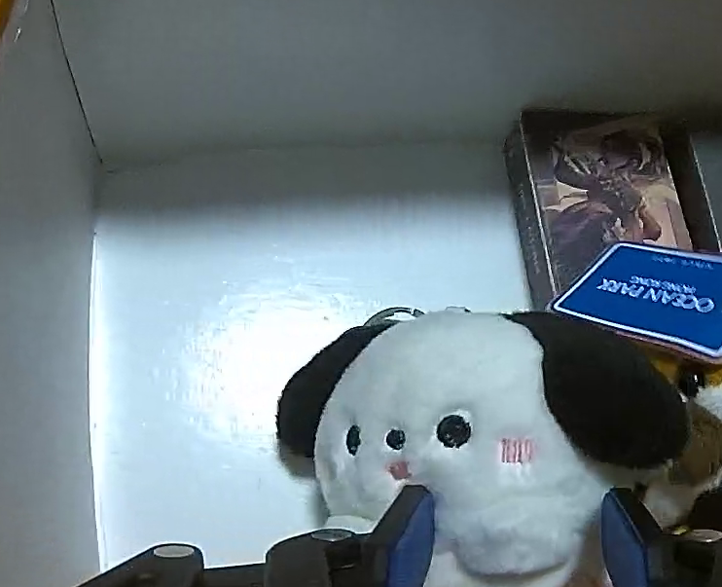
Looking at this photo, what's the depth of the picture-covered card box near (601, 191)?
23.5 cm
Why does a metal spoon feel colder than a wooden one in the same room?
Metal conducts heat away from your hand faster than wood does.
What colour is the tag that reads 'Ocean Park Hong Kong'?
Blue with a white border
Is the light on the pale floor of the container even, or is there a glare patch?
There's a bright glare patch
Which is further off, the white plush dog near (485, 444) or the surface at (565, 34)?
The surface at (565, 34)
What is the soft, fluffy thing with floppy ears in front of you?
A plush dog
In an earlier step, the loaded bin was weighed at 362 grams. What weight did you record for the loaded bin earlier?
The loaded bin weighed 362 grams.
Depth estimate for the surface at (530, 497), please.
14.1 cm
